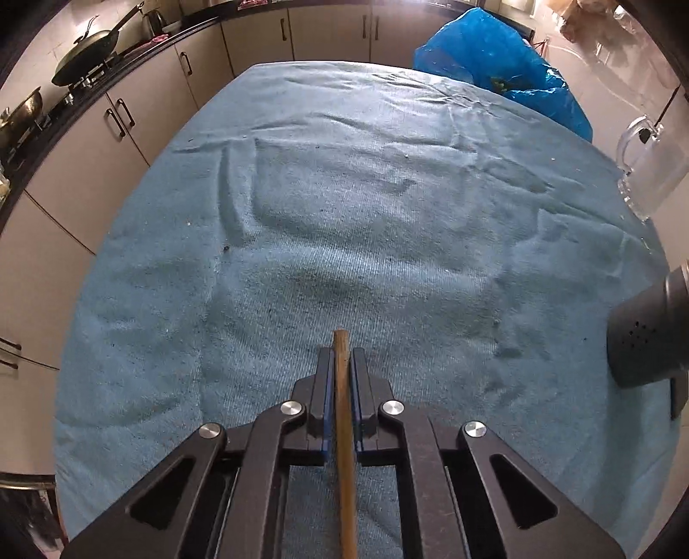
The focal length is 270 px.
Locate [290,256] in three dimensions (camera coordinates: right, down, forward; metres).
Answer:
(-0.030, -0.018, 0.152)

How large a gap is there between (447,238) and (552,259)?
0.094 m

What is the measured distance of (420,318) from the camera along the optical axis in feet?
0.452

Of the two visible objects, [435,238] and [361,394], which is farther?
[435,238]

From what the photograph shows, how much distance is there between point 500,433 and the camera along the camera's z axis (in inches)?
4.40

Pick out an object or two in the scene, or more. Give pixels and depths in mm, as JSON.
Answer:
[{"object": "blue towel", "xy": [345, 224], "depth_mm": 161}, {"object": "counter", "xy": [302, 215], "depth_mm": 164}]

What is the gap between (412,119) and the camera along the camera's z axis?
8.38 inches

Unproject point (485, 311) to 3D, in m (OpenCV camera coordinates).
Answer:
(0.084, 0.014, 0.139)

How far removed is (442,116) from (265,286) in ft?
0.794

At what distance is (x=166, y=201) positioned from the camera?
173 mm

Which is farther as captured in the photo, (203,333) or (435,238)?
(435,238)

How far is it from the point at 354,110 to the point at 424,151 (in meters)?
0.086

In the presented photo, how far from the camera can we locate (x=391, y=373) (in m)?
0.127

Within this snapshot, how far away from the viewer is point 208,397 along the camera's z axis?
12.0 cm

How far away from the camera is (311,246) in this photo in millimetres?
155

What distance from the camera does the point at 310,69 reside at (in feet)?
0.880

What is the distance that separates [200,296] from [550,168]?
0.344 metres

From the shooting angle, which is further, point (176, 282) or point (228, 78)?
point (228, 78)
